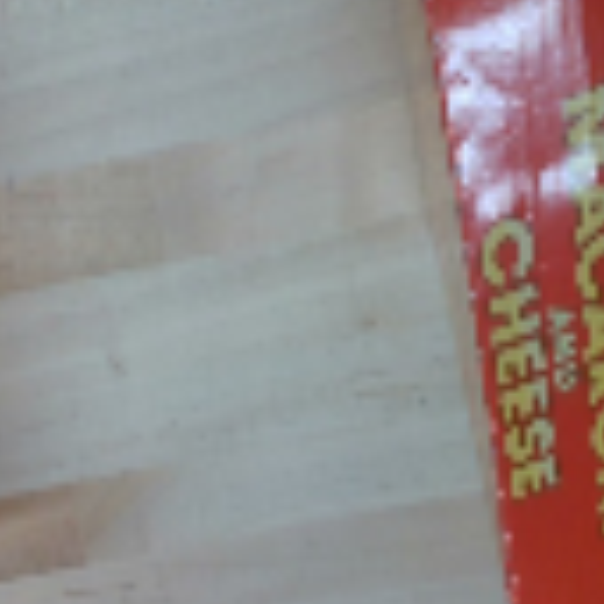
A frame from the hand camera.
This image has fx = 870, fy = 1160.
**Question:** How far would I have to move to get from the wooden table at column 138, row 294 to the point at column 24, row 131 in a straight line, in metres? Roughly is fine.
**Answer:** 0.06 m

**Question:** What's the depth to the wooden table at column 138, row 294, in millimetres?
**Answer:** 344 mm

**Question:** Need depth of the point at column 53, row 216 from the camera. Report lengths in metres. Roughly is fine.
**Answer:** 0.33 m

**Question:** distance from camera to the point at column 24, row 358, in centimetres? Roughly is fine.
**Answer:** 35 cm

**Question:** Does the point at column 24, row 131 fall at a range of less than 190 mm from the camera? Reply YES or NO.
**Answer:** NO

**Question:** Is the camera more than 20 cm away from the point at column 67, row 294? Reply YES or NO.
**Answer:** YES

